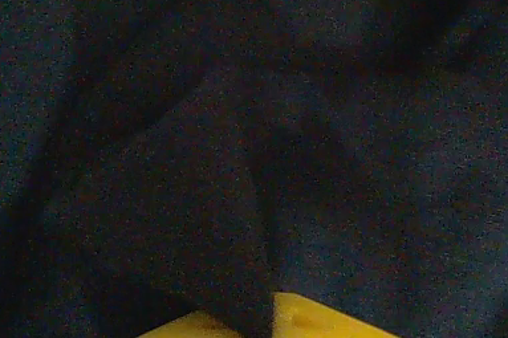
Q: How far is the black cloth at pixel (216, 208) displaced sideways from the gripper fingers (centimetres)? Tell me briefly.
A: Best guess: 1 centimetre left.
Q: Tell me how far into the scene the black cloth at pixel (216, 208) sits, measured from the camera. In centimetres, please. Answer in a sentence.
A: It's 10 centimetres away.
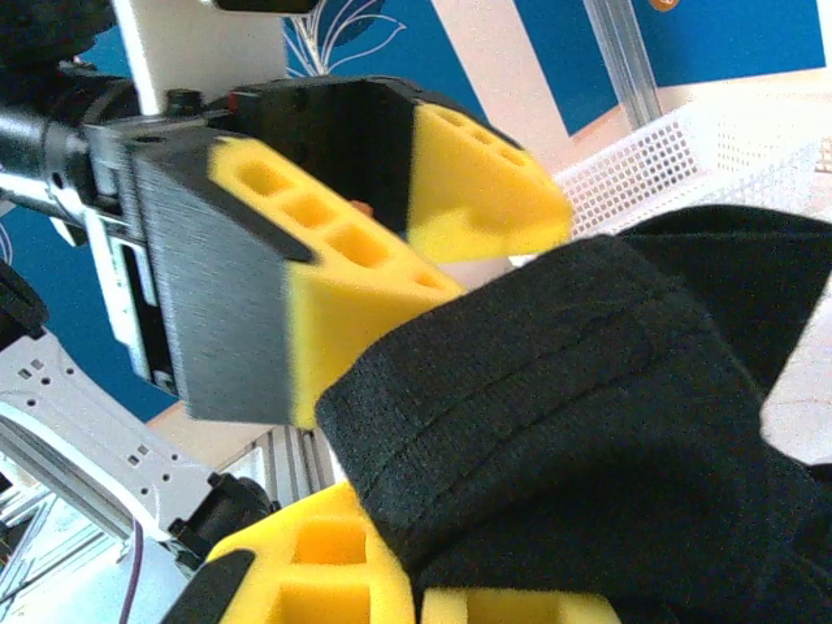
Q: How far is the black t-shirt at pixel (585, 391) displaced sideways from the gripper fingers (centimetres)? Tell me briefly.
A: Best guess: 2 centimetres right.
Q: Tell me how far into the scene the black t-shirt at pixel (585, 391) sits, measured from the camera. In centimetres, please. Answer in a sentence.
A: It's 6 centimetres away.
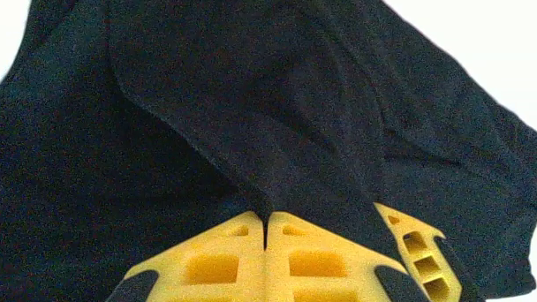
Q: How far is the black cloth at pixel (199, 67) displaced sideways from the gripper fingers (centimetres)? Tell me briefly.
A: Best guess: 4 centimetres left.
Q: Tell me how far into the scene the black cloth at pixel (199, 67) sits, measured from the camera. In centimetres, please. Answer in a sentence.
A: It's 21 centimetres away.
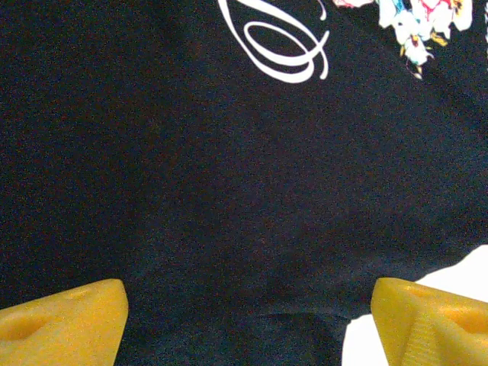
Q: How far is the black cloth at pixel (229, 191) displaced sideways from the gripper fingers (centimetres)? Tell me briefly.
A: Best guess: 1 centimetre left.
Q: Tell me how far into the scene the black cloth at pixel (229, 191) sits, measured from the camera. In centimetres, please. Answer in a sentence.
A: It's 15 centimetres away.
